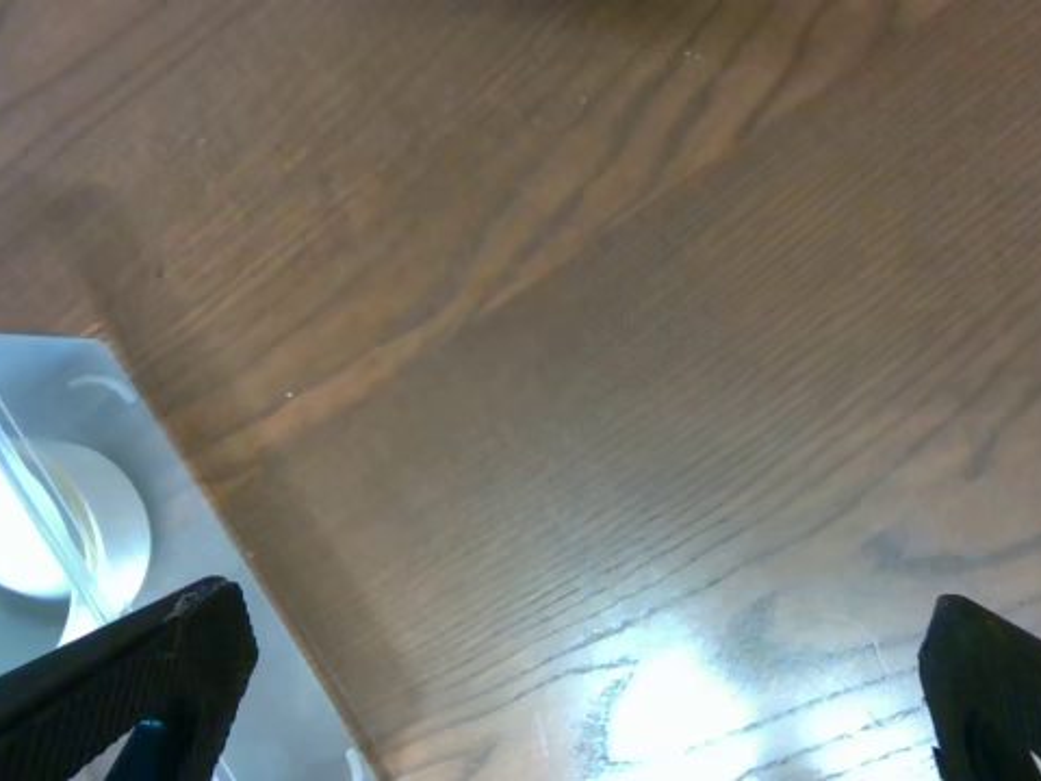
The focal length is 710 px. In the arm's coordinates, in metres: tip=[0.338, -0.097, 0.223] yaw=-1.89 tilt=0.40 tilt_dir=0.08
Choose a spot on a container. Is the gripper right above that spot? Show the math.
Container: at (3, 586)
Spot straight below the gripper: (659, 432)
Offset right in the image ≈ -0.333 m
Offset up in the image ≈ -0.088 m
Image right, in the arm's axes = (cos(yaw), sin(yaw)) = (cos(-1.89), sin(-1.89)) = (-0.314, -0.949)
Image up, in the arm's axes = (-sin(yaw), cos(yaw)) = (0.949, -0.314)
Move = offset right × image right + offset up × image up = -0.333 × (-0.314, -0.949) + (-0.088) × (0.949, -0.314) = (0.021, 0.344) m
Goal = tip + move = (0.338, -0.097) + (0.021, 0.344) = (0.359, 0.247) m
Distance to move = √(0.021² + 0.344²) = 0.345 m
Lined up (within 0.02 m)? 0.345 ≥ 0.02, so no
